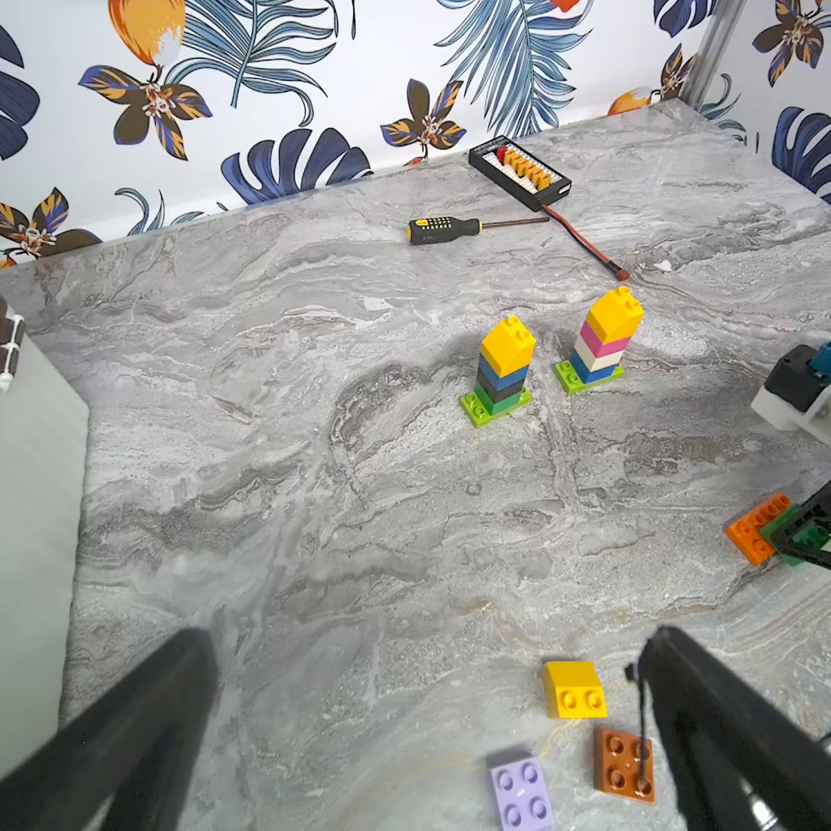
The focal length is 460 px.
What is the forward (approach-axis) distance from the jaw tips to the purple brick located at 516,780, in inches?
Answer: Approximately 3.7 inches
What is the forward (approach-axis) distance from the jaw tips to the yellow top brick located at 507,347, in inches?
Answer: Approximately 11.7 inches
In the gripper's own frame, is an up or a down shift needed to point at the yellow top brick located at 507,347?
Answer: Down
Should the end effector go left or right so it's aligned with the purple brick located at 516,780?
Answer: Right
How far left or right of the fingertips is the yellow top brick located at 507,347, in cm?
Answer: 6.4 centimeters right
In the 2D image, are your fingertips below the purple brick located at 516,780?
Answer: No
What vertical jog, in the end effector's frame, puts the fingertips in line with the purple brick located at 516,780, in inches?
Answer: 9.6 inches down
